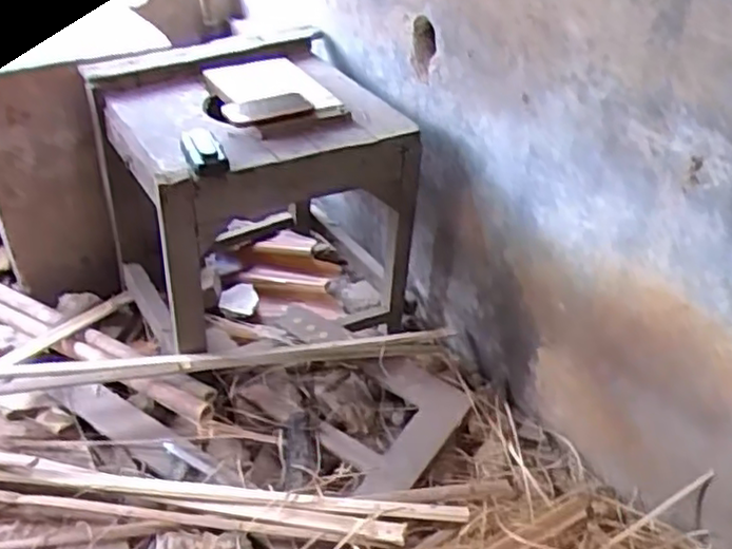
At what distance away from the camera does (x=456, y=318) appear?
54.89 inches

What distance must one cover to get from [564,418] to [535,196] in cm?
37.2

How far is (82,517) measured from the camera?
1.061m

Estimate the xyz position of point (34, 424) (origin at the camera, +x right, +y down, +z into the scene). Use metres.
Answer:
(-0.539, 0.244, 1.221)

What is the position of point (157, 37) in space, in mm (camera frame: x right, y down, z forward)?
(-434, -493, 1566)

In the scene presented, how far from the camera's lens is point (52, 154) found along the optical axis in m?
1.427

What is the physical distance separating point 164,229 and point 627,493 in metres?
0.792

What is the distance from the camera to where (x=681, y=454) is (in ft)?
3.315

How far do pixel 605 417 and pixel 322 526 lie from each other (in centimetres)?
45.1

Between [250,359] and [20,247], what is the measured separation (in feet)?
1.853

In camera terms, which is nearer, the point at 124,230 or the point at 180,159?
the point at 180,159

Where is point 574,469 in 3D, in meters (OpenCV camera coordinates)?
(0.328, 0.306, 1.183)

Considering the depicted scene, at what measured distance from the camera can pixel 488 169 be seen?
1173 mm

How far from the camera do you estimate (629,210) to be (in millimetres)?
971

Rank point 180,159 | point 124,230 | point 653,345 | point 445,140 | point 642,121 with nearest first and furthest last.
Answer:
point 642,121 → point 653,345 → point 180,159 → point 445,140 → point 124,230

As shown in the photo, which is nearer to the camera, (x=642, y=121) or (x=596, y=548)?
(x=642, y=121)

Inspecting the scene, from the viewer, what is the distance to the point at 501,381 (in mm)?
1321

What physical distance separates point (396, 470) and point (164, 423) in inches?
15.54

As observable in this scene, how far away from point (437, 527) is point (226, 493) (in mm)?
308

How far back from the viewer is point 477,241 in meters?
1.297

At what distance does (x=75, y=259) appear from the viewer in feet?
4.890

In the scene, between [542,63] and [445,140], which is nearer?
[542,63]

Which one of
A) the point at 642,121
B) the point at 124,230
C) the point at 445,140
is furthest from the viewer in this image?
the point at 124,230
